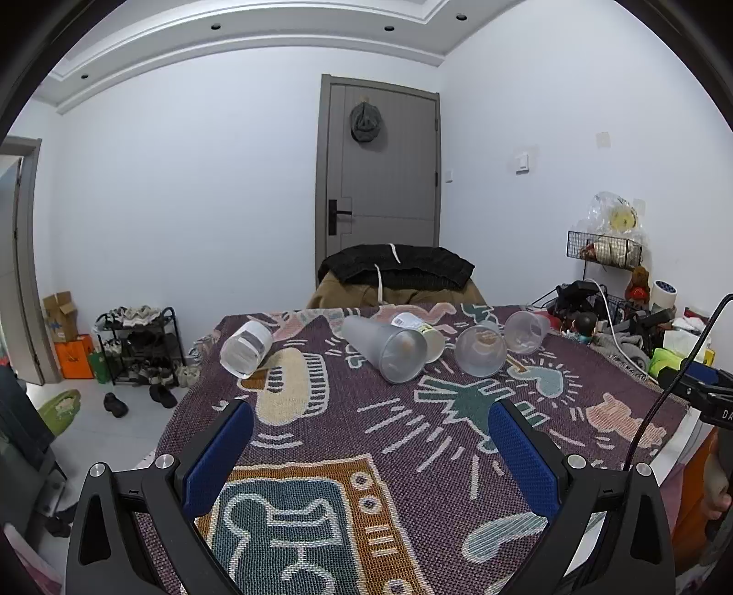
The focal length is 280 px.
Q: For this image, is the camera closer to pixel [152, 271] or not, when compared with pixel [322, 272]?
1. Yes
2. No
A: 2
Q: Would pixel [431, 141] be farther from the viewpoint than pixel [292, 548]?
1. Yes
2. No
A: 1
Q: nearer the camera? pixel [402, 478] or pixel [203, 132]
1. pixel [402, 478]
2. pixel [203, 132]
A: 1
Q: Find the distance between pixel [213, 475] and the camera.
1. 6.9 cm
2. 18.4 cm
3. 11.3 cm
A: 1
